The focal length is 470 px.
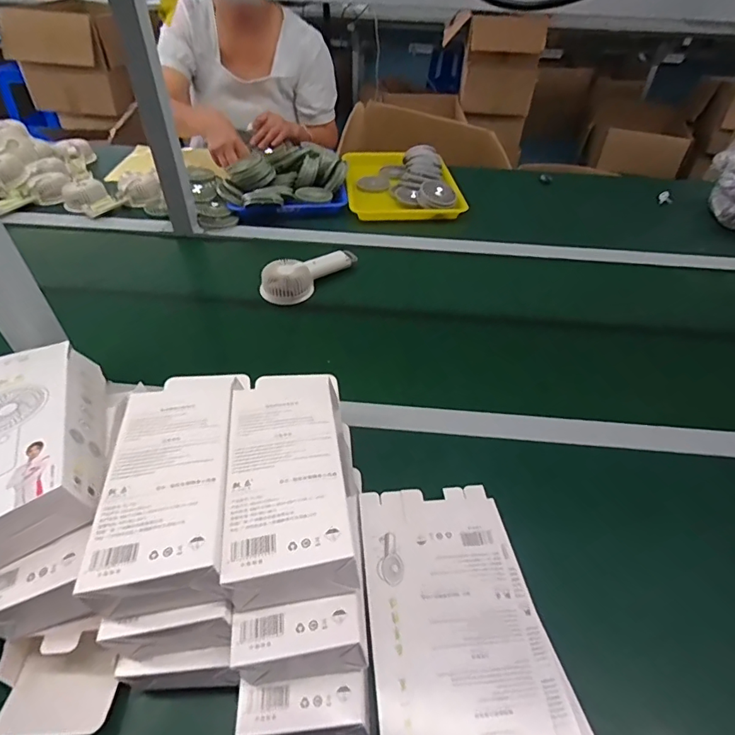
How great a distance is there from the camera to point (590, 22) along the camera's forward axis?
0.64 m

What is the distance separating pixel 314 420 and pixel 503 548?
231mm

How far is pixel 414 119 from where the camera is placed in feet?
4.93

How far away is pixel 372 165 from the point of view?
3.831 ft

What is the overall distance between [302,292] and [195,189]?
0.38 metres

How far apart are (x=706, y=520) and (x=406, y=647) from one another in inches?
14.94

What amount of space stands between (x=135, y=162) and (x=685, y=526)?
130.4cm

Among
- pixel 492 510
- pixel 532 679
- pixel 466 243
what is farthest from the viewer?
pixel 466 243

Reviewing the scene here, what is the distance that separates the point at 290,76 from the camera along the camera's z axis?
1209 mm

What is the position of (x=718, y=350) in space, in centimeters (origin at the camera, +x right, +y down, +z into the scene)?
(71.1, -3.5, 94.6)

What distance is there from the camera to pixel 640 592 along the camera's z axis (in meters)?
0.51

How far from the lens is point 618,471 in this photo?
568 mm

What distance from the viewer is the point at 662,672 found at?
0.47m

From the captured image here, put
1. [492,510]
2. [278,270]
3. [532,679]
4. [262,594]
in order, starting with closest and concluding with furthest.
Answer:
[262,594] < [532,679] < [492,510] < [278,270]

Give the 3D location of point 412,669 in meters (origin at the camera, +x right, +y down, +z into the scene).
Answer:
(0.038, 0.253, 0.392)

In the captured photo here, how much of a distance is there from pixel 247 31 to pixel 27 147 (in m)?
0.58

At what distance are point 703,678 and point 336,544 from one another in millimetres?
414

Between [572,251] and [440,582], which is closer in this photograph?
[440,582]

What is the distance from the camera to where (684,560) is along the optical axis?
1.691 feet

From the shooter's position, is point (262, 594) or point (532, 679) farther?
point (532, 679)

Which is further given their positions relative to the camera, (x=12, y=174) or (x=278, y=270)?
(x=12, y=174)

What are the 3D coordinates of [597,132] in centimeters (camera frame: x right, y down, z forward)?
(118.9, -121.2, 240.8)

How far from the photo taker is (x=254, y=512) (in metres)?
0.36
